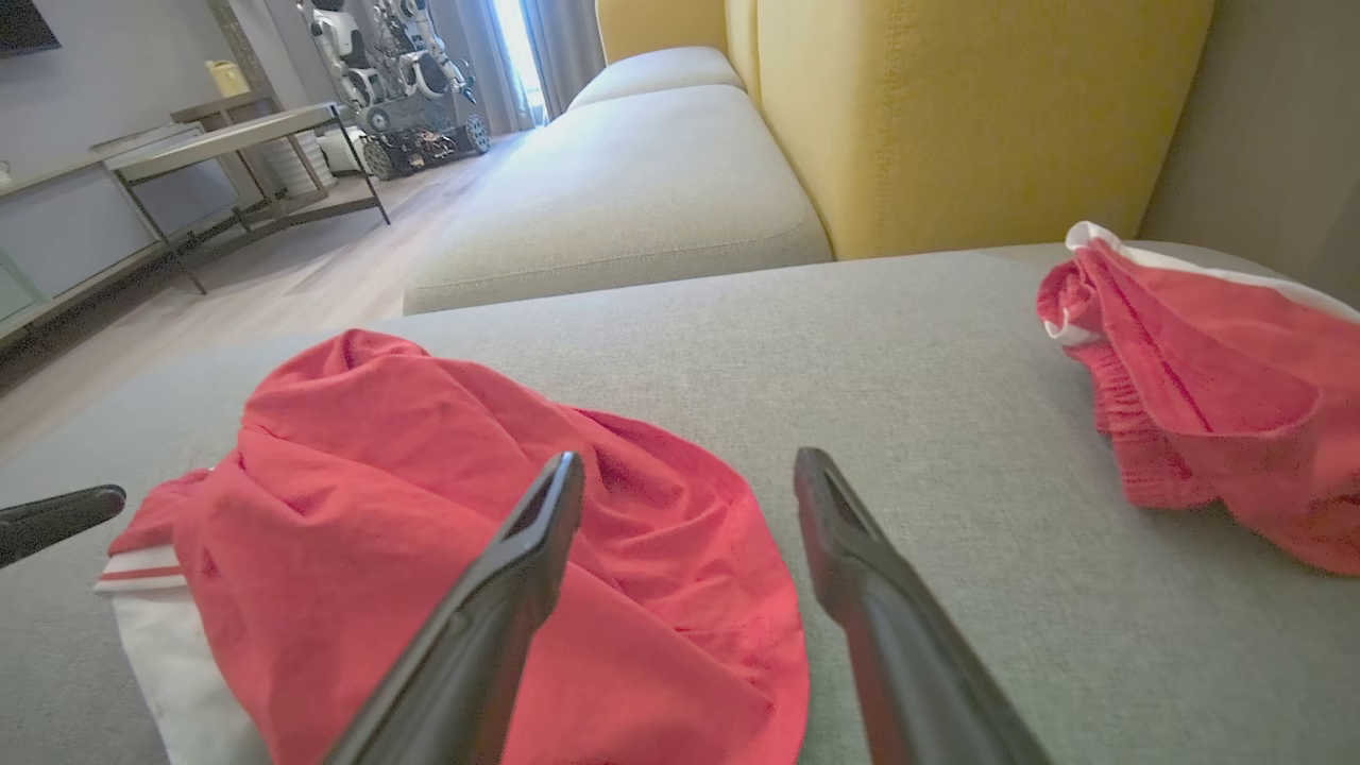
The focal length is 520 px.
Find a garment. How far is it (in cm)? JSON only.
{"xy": [447, 511], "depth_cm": 18.0}
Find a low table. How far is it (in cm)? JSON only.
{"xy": [214, 139], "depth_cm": 166.9}
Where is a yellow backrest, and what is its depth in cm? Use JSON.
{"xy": [957, 118], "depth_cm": 47.8}
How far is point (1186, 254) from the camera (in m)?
0.402
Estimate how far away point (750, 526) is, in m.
0.216
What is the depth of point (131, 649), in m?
0.179
